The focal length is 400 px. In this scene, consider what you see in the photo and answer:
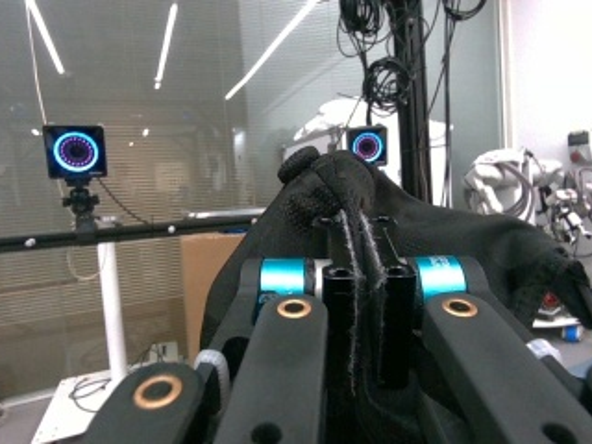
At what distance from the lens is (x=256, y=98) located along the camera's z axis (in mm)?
2632

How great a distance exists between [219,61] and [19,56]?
104.6cm

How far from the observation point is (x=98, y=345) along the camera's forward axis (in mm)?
2513

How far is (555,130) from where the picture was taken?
10.641 feet

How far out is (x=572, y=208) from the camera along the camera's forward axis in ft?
8.916

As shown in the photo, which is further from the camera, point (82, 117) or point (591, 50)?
point (591, 50)

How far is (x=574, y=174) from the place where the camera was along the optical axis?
118.23 inches

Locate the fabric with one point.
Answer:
[352,198]

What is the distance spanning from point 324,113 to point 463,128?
64.01 inches

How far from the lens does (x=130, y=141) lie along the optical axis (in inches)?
93.48

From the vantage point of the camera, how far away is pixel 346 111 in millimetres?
2273

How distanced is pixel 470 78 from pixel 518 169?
39.26 inches

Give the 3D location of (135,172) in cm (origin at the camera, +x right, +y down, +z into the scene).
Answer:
(-94.6, -29.1, 240.9)

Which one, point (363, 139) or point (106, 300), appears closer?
point (363, 139)

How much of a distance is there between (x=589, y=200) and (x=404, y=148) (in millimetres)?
2203

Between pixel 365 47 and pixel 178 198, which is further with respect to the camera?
pixel 178 198

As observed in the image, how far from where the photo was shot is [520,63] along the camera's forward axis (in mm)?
3476

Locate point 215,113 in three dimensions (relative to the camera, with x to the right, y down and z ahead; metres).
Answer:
(-0.504, -0.682, 2.547)
